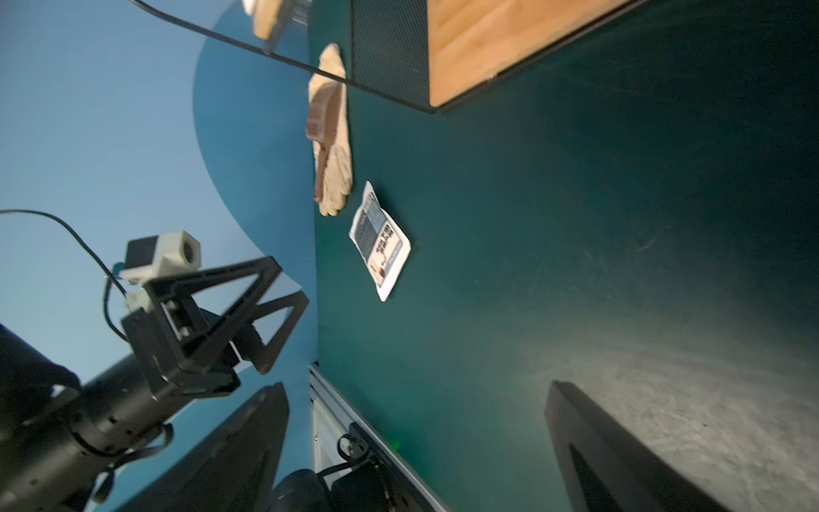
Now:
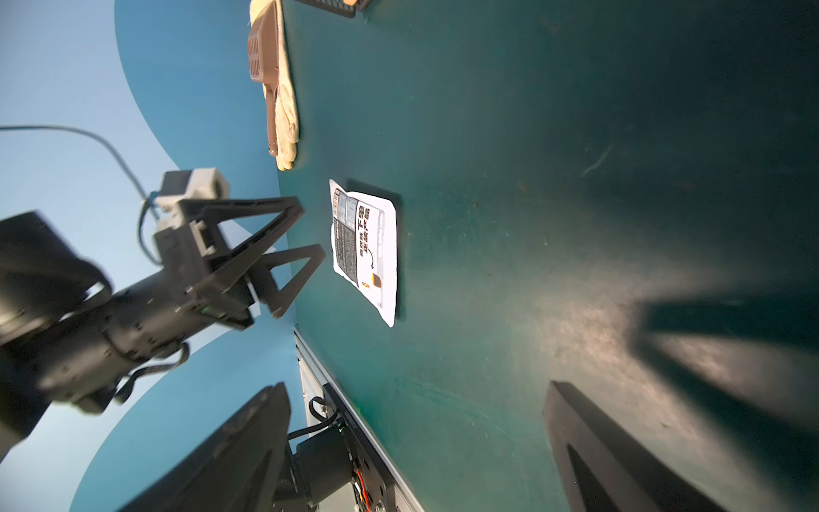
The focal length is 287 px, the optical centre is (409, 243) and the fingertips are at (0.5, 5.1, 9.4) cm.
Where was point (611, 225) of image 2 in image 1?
[659, 287]
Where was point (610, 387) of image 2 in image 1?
[662, 400]
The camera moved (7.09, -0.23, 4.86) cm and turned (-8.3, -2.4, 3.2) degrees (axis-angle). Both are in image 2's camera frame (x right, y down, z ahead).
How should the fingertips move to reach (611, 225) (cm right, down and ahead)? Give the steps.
Same point in image 1: (659, 287)
Lens distortion: small
With the camera's turn undone = (659, 287) rotated by (8.3, 2.4, -3.2) degrees = (680, 231)
Shift in x = 680 − 611 = 69 px
Pixels from centre = 680 − 409 = 271 px
Depth = (focal length × move right − pixels from centre × move ahead) ÷ shift = (287 × 7.09 − 271 × 4.86) ÷ 69 = (2034.83 − 1317.06) ÷ 69 = 717.77 ÷ 69 = 10.4 cm
Right of the camera = (x − centre x) × depth ÷ focal length = (611 − 409) × 10.4 ÷ 287 = 7.3 cm
Down from the camera = (y − centre y) × depth ÷ focal length = (225 − 243) × 10.4 ÷ 287 = -0.7 cm
Offset = (right, down, depth) − fingertips = (7.3, -0.7, 10.4) − (0.5, 5.1, 9.4) = (6.8, -5.8, 1.0) cm
Between the fingers? no
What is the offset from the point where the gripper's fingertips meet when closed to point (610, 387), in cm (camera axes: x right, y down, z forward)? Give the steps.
Same point in image 1: (662, 400)
Lens distortion: small
With the camera's turn undone = (662, 400) rotated by (8.3, 2.4, -3.2) degrees = (674, 340)
Shift in x = 674 − 610 = 64 px
Pixels from centre = 674 − 409 = 265 px
Depth = (focal length × move right − pixels from centre × move ahead) ÷ shift = (287 × 7.09 − 265 × 4.86) ÷ 64 = (2034.83 − 1287.9) ÷ 64 = 746.93 ÷ 64 = 11.7 cm
Right of the camera ≈ 8.3 cm
Down from the camera ≈ 5.4 cm
Offset = (right, down, depth) − fingertips = (8.3, 5.4, 11.7) − (0.5, 5.1, 9.4) = (7.8, 0.3, 2.3) cm
Between the fingers? no
